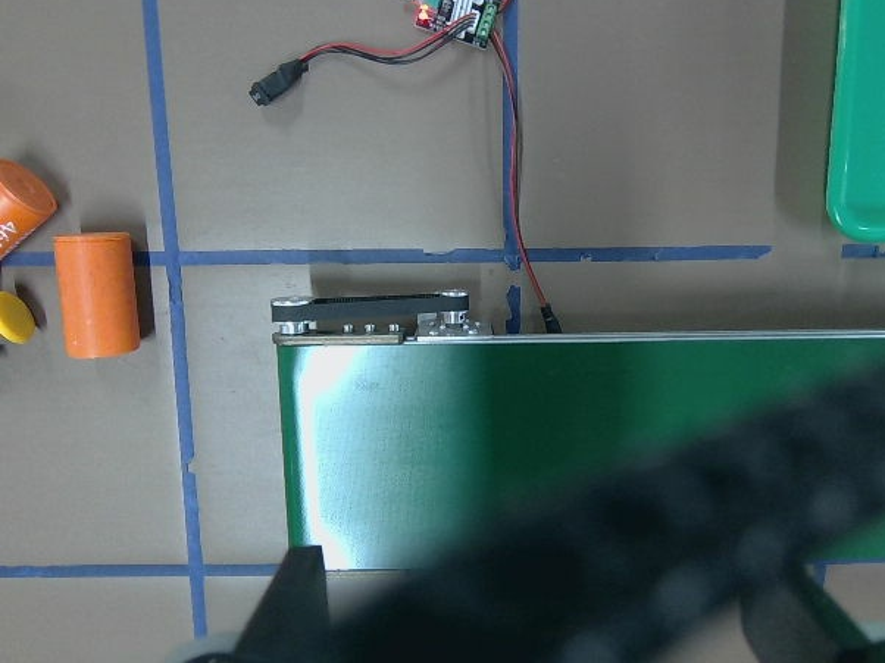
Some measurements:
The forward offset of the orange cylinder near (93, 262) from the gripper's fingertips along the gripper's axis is 292 mm.
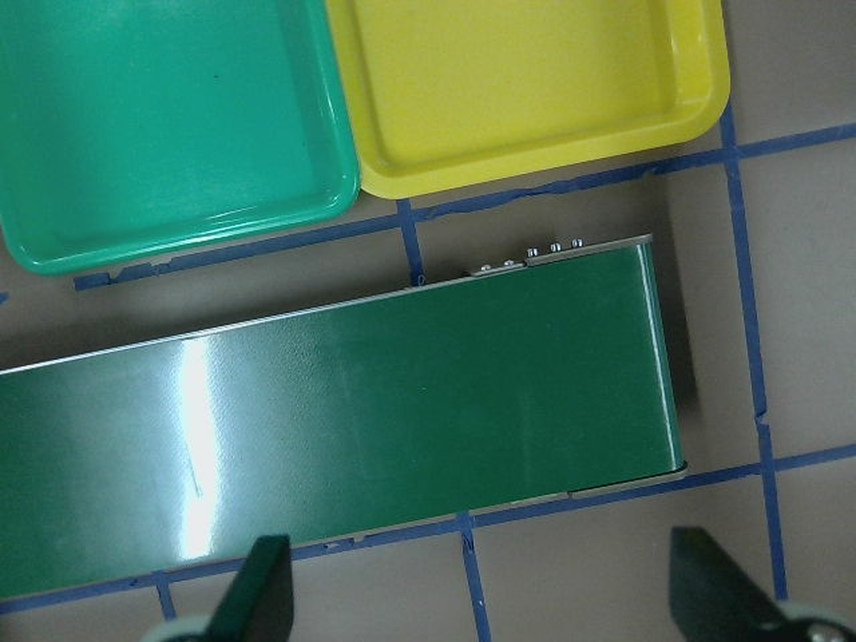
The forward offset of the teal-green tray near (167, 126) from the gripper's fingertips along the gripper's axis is 297 mm.
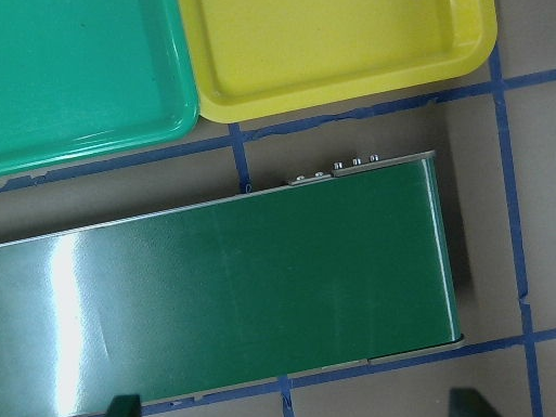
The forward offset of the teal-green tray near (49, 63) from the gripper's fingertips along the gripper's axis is 299 mm.
